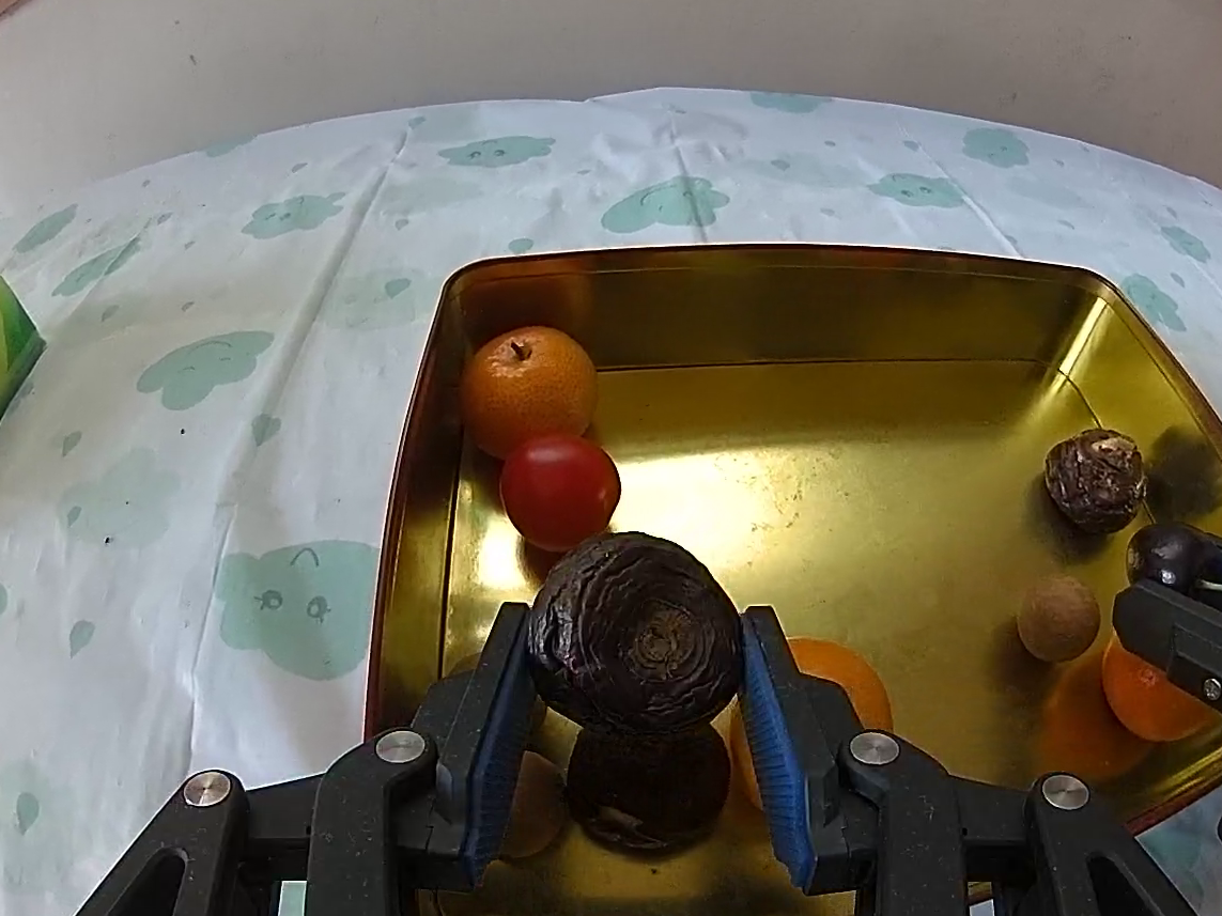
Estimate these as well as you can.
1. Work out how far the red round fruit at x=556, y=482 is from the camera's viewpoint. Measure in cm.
~16.4 cm
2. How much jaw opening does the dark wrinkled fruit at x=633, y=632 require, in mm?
~36 mm
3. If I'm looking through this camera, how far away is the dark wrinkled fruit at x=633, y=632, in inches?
~4.1 in
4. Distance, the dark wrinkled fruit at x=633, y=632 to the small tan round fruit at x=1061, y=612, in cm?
~11.7 cm
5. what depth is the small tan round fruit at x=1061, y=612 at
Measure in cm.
~14.1 cm
